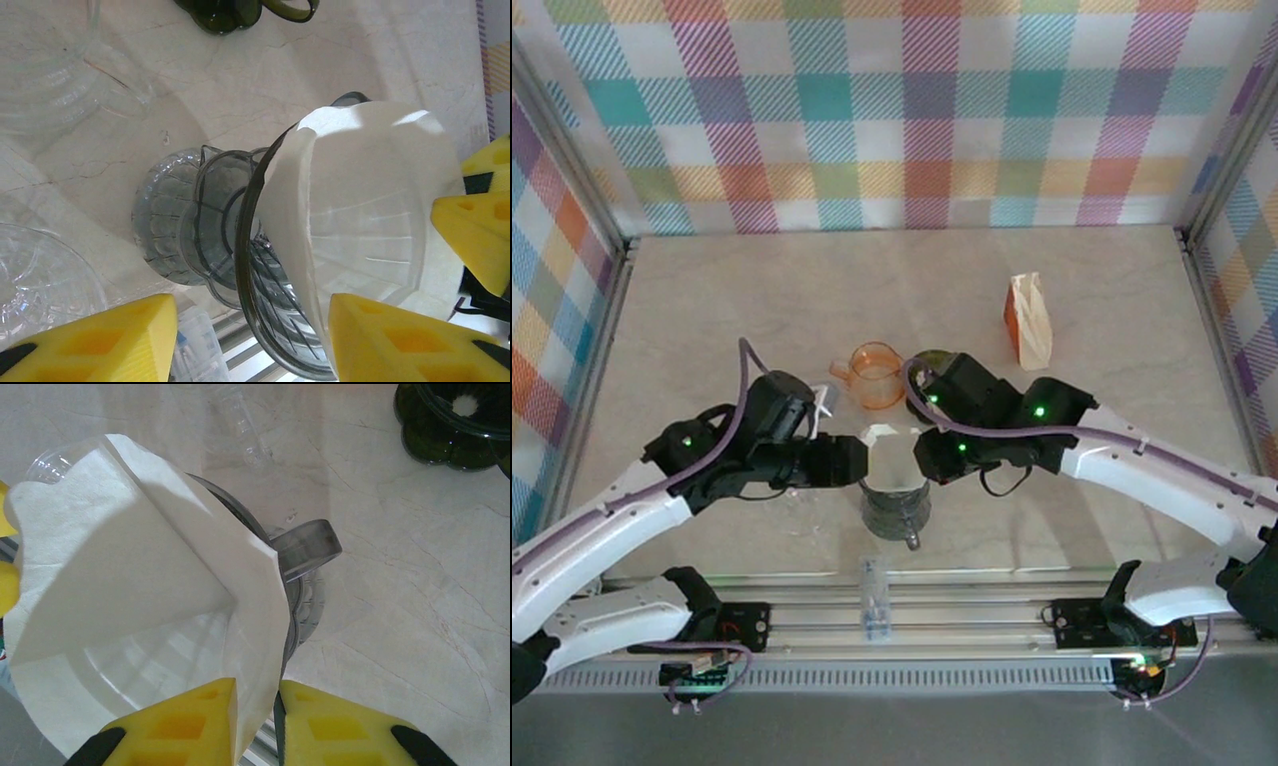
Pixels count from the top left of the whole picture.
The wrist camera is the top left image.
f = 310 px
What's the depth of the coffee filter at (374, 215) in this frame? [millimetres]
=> 149 mm
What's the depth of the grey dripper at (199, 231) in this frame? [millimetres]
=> 169 mm
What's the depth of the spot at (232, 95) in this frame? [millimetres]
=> 287 mm
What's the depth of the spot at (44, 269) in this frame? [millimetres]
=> 212 mm
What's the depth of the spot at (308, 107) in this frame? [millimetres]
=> 335 mm
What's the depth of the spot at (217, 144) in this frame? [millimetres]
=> 279 mm
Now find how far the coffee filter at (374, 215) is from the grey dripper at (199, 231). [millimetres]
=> 90 mm
